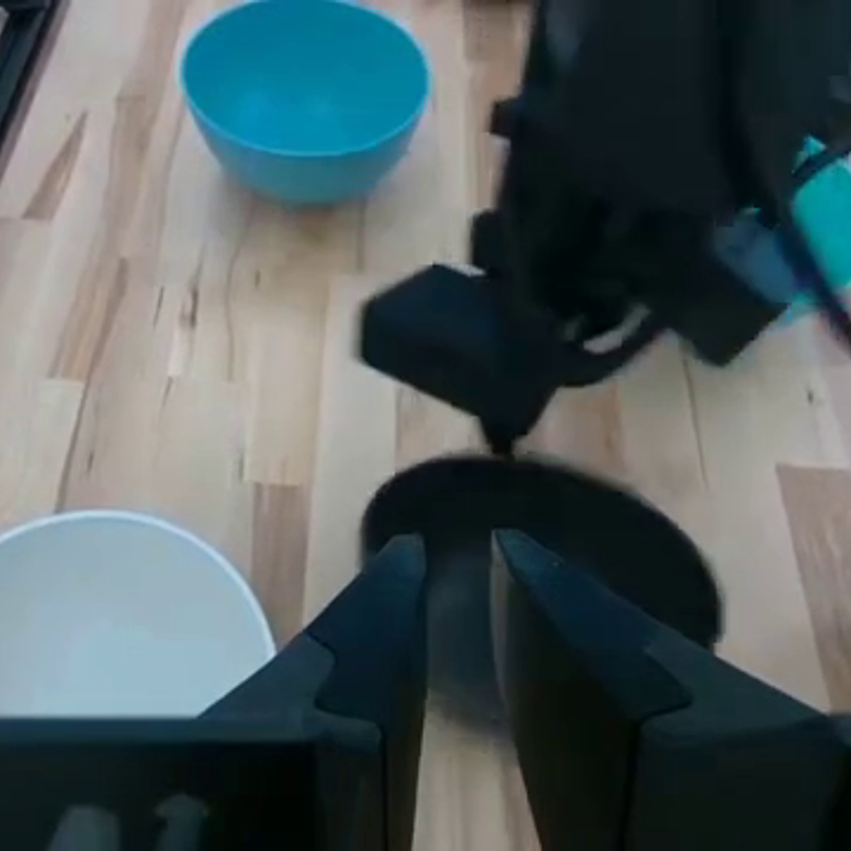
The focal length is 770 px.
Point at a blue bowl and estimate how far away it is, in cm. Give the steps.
Location: (306, 72)
Edges: (187, 101), (424, 101)
Apparent size = 424 - 187 = 237 px
Physical size ≈ 14.4 cm
Distance from the camera = focal length · physical size / apparent size = 770 · 14.4 / 237 = 46.8 cm
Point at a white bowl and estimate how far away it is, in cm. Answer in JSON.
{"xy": [95, 618], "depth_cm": 34.8}
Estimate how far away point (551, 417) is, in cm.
44.4
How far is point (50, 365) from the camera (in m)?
0.43
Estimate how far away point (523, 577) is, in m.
0.09
